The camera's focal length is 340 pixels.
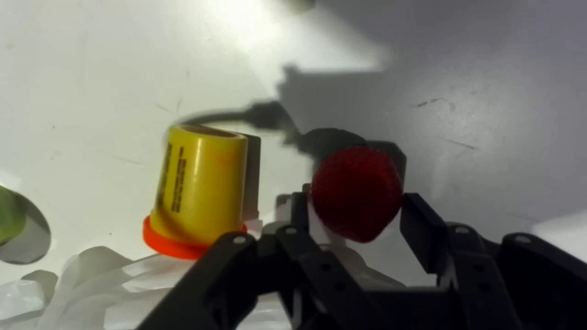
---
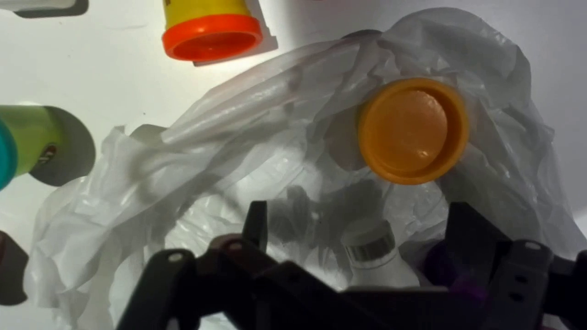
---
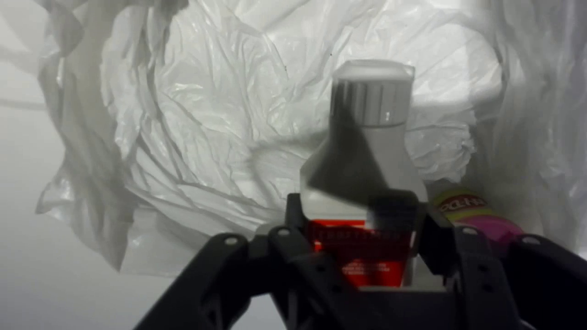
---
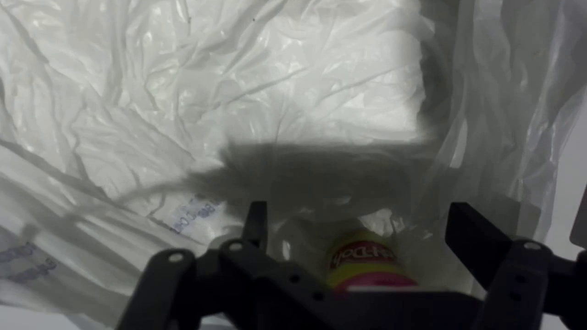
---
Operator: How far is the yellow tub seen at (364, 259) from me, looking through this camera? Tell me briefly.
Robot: That's 16.3 centimetres.
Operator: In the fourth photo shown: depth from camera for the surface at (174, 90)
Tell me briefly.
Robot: The depth is 16.7 centimetres.
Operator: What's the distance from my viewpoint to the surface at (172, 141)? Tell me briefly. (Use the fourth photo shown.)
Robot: Somewhere near 17.4 centimetres.
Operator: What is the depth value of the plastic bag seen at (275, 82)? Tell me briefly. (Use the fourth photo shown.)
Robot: That's 16.5 centimetres.
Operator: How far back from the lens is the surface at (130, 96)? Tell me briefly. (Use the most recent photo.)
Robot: 16.7 centimetres from the camera.
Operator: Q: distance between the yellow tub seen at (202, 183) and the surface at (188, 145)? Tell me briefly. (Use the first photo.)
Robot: Best guess: 1.8 centimetres.
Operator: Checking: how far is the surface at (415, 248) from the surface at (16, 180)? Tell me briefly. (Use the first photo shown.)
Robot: Approximately 22.8 centimetres.
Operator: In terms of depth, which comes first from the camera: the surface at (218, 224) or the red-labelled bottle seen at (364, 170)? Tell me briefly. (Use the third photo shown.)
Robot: The red-labelled bottle seen at (364, 170) sits closer.
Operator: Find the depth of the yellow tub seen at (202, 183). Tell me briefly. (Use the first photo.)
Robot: Maybe 15.1 centimetres.
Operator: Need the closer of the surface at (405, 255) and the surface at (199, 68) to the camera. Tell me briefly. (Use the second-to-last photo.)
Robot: The surface at (405, 255) is closer to the camera.
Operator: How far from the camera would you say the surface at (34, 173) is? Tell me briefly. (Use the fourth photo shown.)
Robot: The surface at (34, 173) sits about 17.3 centimetres away.
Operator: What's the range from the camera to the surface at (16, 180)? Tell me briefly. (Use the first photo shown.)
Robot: 20.2 centimetres.
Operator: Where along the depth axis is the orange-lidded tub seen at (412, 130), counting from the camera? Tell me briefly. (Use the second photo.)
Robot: 15.9 centimetres or so.
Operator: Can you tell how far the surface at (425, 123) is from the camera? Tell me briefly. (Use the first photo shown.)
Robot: Roughly 17.8 centimetres from the viewpoint.
